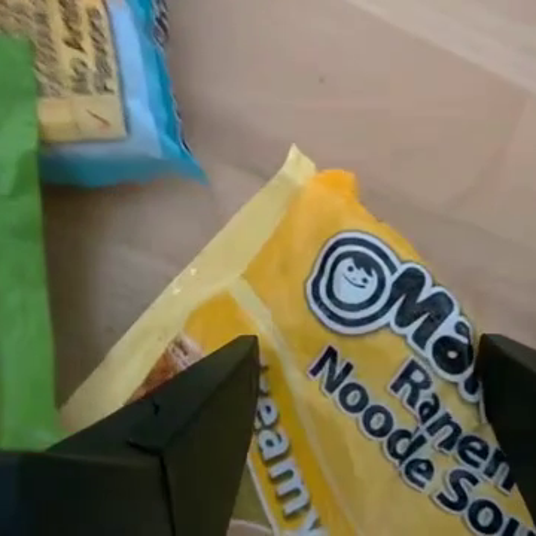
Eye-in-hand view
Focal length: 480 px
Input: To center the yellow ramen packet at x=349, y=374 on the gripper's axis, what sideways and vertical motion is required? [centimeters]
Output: left: 0.4, then down: 0.2
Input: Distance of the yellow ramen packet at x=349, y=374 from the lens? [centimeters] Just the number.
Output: 10.3
